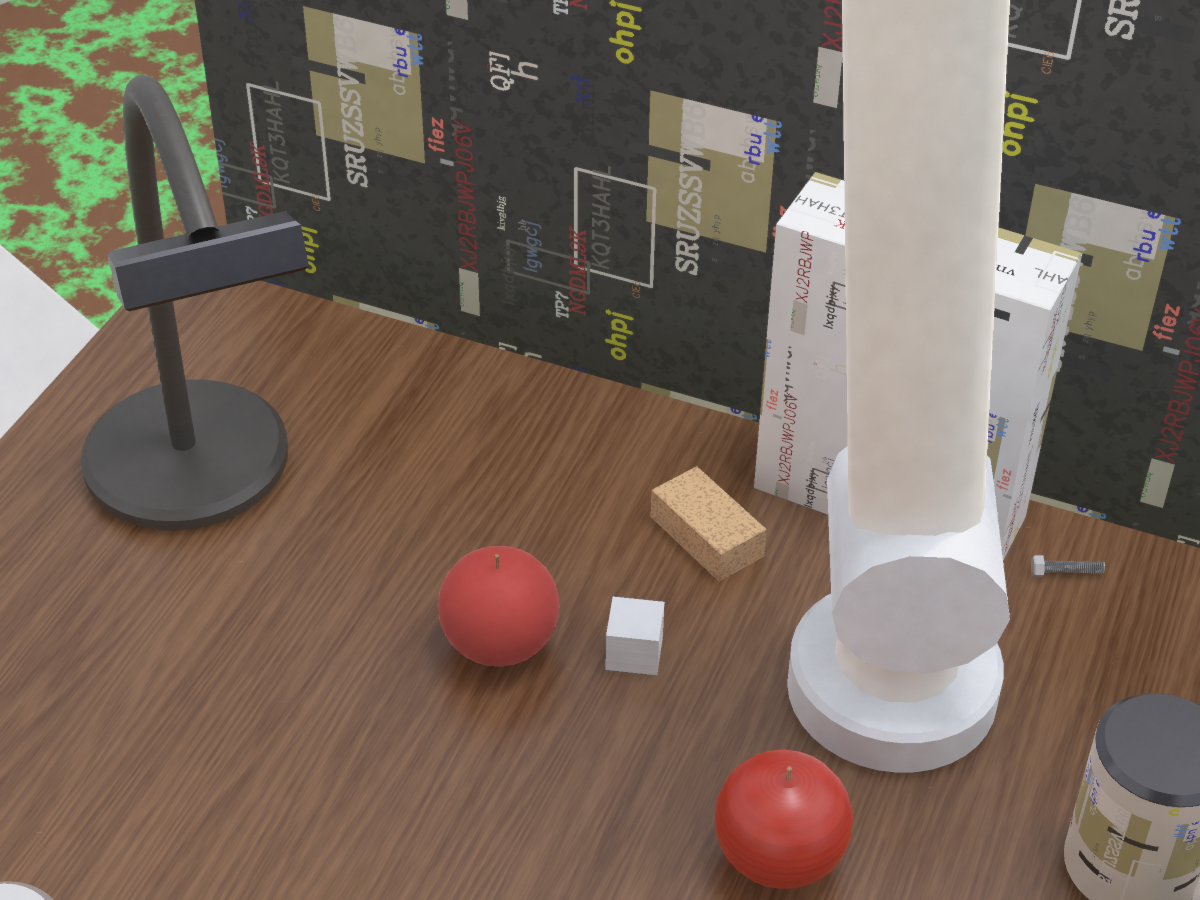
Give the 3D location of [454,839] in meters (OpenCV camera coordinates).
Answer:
(-0.081, 0.218, 1.166)

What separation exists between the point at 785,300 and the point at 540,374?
0.824ft

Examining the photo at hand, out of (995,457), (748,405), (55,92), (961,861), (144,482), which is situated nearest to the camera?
(961,861)

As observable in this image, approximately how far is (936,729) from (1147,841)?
0.473 feet

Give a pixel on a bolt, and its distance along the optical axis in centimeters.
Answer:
[1064, 566], 130.9 centimeters

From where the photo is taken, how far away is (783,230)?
121.8cm

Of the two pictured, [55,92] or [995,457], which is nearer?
[995,457]

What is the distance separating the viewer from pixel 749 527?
130.6 cm

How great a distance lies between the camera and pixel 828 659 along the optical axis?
3.994 feet

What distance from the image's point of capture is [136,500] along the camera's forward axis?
4.364 feet

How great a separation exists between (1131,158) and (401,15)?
50.1cm

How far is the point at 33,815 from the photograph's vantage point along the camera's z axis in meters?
1.175

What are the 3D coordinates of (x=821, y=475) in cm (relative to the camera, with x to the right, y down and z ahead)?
(14.1, 1.6, 133.1)

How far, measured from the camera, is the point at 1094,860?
1115 millimetres

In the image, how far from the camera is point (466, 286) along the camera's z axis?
1.578 meters

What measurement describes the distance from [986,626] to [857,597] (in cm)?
7.3

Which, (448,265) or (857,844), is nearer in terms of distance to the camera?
(857,844)

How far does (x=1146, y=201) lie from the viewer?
1.296m
